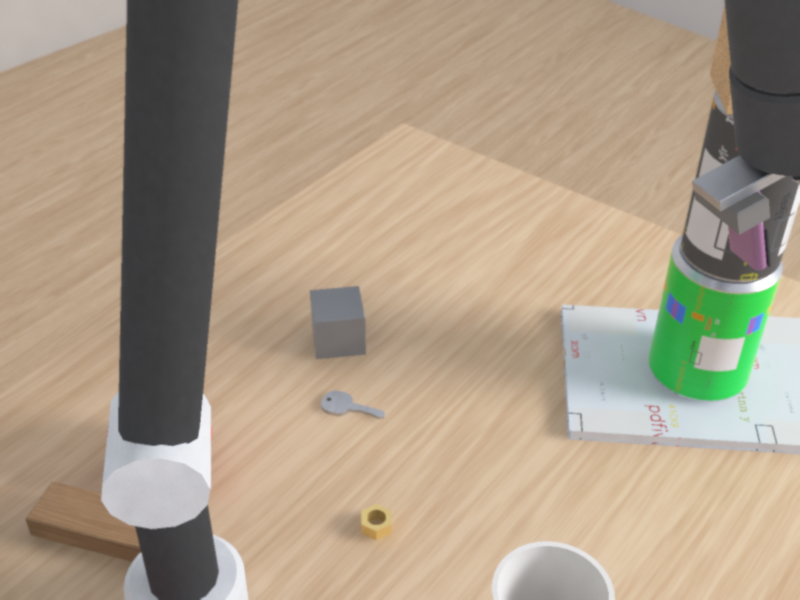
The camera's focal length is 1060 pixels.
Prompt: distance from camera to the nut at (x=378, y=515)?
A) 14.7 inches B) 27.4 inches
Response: B) 27.4 inches

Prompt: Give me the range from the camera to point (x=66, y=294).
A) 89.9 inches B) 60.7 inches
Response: A) 89.9 inches

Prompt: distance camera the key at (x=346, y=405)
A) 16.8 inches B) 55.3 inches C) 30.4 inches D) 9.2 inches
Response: C) 30.4 inches

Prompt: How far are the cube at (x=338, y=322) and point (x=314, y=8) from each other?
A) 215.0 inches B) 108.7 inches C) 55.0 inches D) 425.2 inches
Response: B) 108.7 inches

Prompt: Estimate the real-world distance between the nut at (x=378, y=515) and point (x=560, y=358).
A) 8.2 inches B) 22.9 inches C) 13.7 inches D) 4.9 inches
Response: A) 8.2 inches

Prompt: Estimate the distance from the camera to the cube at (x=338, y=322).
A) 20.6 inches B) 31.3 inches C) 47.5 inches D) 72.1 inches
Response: B) 31.3 inches

